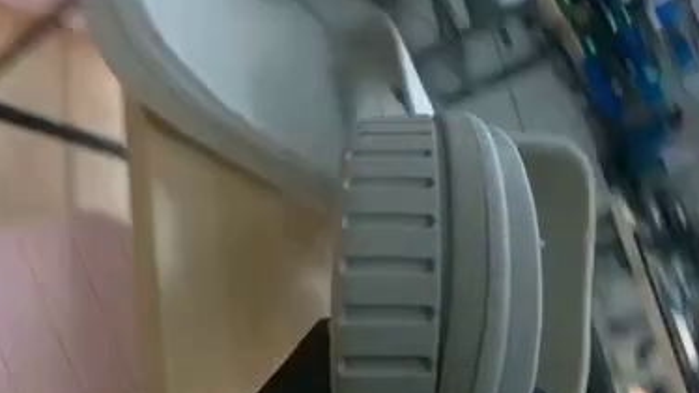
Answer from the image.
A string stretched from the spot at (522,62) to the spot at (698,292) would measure 1.57 m.
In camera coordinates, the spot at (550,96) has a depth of 5.15 m.
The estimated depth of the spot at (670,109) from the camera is 4.71 m.
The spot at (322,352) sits 0.09 m from the camera.
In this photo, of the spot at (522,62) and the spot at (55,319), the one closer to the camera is the spot at (55,319).
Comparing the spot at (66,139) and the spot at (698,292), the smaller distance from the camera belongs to the spot at (66,139).
